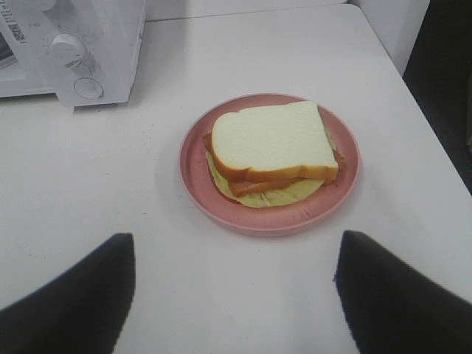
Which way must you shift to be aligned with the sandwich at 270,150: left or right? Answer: For the sandwich at 270,150, it's right.
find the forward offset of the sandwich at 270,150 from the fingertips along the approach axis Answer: I'd say 0.276 metres.
